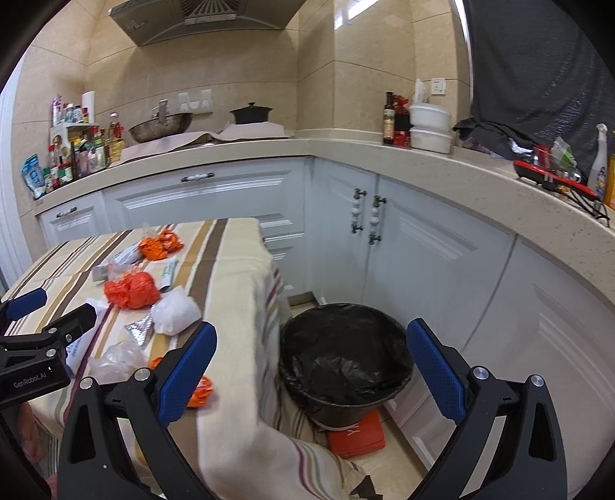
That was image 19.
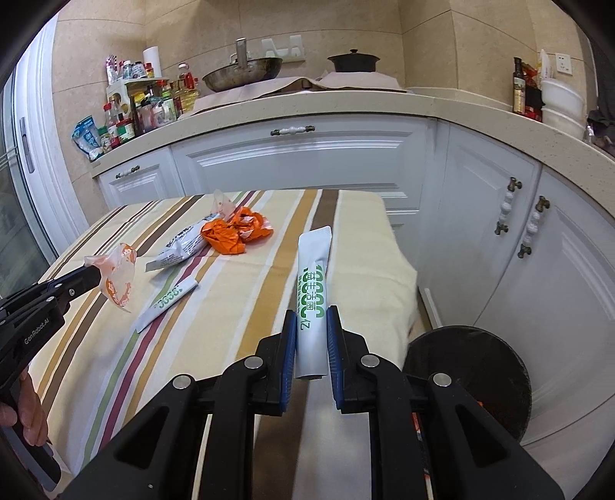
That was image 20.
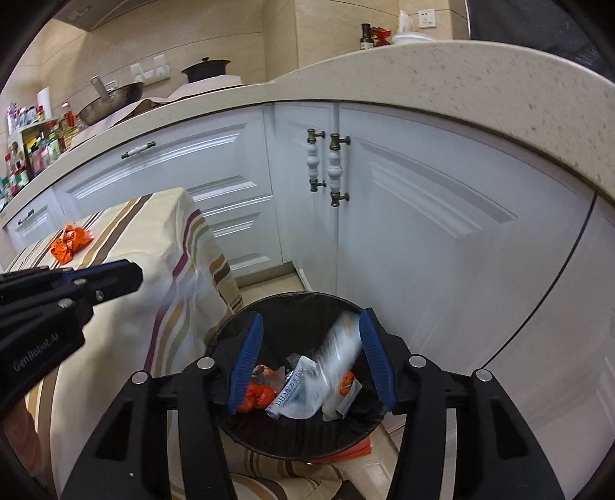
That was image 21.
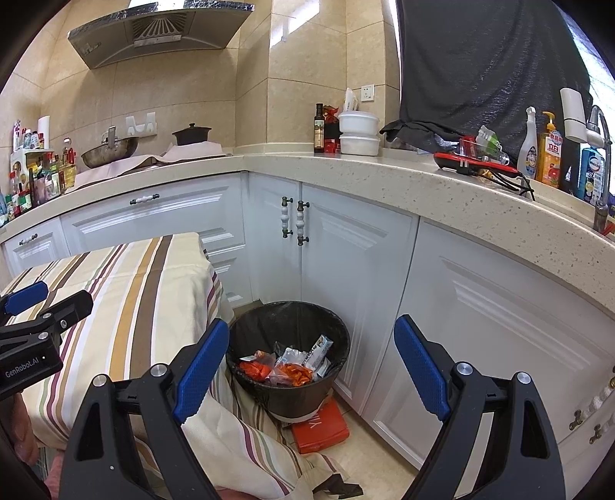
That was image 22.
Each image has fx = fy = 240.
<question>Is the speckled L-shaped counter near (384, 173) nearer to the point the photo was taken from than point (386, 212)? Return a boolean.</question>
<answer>True</answer>
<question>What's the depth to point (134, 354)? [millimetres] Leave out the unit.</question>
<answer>204</answer>
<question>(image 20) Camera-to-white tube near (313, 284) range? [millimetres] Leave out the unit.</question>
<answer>134</answer>
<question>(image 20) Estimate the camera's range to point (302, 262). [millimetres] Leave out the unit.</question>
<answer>152</answer>
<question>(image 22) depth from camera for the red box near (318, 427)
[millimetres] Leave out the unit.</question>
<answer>584</answer>
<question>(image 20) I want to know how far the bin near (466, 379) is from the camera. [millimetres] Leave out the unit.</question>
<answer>338</answer>
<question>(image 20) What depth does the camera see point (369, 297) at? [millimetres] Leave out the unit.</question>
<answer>206</answer>
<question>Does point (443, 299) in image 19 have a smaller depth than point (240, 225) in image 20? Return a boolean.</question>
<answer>False</answer>
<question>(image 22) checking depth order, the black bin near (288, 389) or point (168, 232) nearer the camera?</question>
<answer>black bin near (288, 389)</answer>
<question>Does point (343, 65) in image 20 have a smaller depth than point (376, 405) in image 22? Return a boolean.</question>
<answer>False</answer>
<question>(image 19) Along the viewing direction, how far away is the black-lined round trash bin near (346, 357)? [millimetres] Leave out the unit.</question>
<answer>527</answer>
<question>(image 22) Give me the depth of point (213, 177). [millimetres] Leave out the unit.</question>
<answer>801</answer>
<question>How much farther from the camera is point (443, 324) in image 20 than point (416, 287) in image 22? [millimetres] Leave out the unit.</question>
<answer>288</answer>
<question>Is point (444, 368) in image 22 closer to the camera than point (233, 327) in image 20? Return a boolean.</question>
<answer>True</answer>
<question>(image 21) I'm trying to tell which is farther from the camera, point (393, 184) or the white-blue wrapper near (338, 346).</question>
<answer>white-blue wrapper near (338, 346)</answer>
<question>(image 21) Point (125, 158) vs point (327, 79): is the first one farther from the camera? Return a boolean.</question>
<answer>True</answer>
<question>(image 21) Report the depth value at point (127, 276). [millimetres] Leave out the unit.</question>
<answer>107</answer>
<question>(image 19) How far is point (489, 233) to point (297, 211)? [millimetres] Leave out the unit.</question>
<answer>732</answer>
